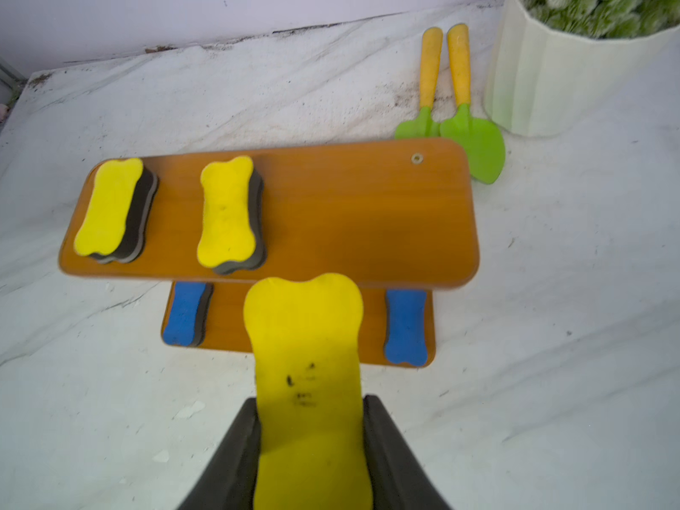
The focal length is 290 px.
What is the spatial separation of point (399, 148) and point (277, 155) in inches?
3.42

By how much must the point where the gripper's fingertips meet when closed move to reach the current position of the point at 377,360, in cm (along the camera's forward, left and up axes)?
(19.2, -4.4, -4.7)

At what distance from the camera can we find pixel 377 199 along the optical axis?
0.620 ft

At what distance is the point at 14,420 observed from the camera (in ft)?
0.998

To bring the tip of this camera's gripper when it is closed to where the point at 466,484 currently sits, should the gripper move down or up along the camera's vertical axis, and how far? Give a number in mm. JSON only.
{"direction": "down", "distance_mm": 132}

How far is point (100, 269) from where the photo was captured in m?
0.191

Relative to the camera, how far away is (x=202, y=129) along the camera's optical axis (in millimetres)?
420

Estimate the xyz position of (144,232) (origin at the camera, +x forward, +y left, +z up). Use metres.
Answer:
(0.197, 0.145, 0.015)

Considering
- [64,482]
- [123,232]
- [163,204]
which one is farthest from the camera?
[64,482]

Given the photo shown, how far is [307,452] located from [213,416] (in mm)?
266

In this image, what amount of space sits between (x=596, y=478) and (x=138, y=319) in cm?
46.8

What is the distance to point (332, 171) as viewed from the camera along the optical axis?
199 millimetres

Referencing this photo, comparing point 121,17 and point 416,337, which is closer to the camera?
point 416,337

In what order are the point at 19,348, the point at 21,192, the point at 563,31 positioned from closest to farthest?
the point at 563,31, the point at 19,348, the point at 21,192

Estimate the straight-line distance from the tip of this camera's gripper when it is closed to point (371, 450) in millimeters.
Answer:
24

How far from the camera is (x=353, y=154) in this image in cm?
20.1

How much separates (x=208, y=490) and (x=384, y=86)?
44.9 centimetres

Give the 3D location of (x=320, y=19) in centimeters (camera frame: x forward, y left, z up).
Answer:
(45.2, 3.3, 35.3)

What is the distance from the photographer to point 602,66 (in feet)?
0.843

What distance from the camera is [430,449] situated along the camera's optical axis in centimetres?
26.8

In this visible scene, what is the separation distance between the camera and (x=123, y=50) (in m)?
0.497

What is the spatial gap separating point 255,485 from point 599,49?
1.143ft

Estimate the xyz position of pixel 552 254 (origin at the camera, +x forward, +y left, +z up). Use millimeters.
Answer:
(314, -213, 1)

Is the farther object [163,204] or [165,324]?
[165,324]

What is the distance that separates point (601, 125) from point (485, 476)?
369mm

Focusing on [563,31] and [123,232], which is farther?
[563,31]

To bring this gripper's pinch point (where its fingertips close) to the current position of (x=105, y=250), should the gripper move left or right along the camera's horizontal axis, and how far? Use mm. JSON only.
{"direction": "left", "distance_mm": 147}
